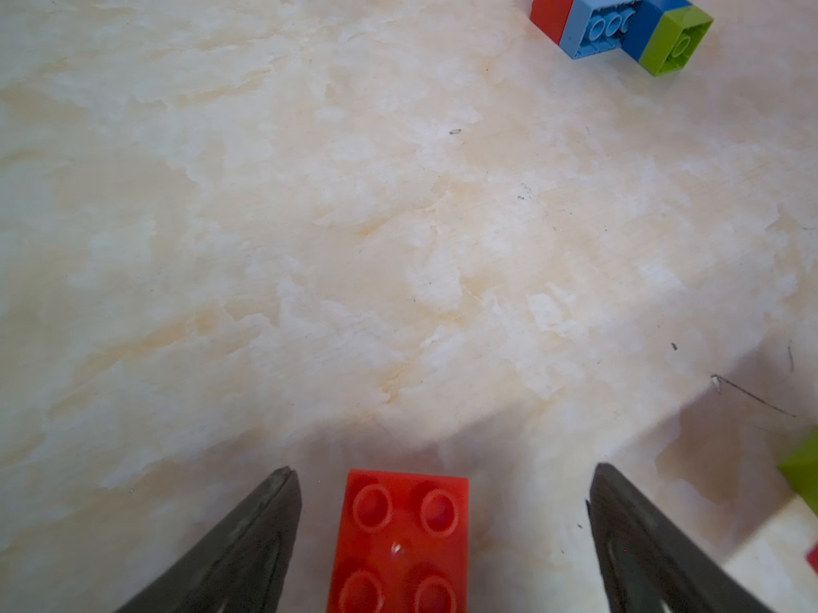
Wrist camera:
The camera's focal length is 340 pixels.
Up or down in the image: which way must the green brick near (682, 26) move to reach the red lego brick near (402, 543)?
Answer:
down
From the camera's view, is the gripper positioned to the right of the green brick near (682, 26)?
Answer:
no
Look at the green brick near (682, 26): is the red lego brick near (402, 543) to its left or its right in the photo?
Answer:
left
